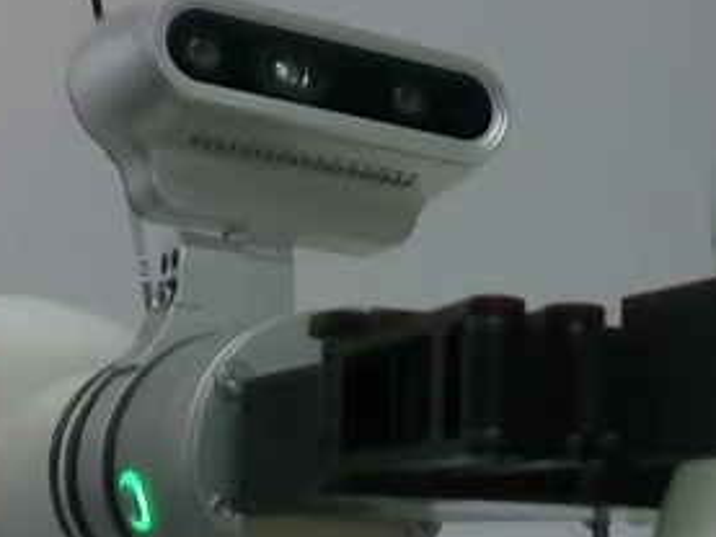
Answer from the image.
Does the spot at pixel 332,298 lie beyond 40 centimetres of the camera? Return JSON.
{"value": true}
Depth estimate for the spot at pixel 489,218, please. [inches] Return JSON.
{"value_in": 30.2}
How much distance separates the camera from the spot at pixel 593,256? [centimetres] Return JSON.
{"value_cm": 77.6}
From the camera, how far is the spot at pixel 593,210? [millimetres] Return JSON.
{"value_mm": 773}
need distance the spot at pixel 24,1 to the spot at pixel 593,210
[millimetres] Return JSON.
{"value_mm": 284}
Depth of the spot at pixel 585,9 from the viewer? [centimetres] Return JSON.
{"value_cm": 76.2}
